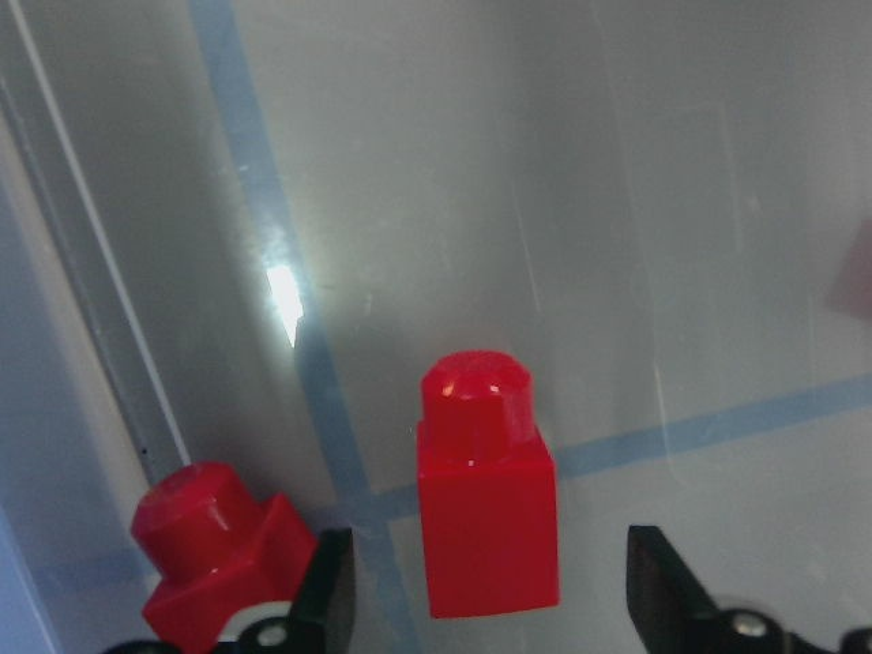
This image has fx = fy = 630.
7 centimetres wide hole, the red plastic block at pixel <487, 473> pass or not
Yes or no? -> Yes.
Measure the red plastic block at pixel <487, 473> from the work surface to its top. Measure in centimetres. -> 4.0
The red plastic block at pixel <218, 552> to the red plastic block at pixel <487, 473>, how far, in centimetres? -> 6.5
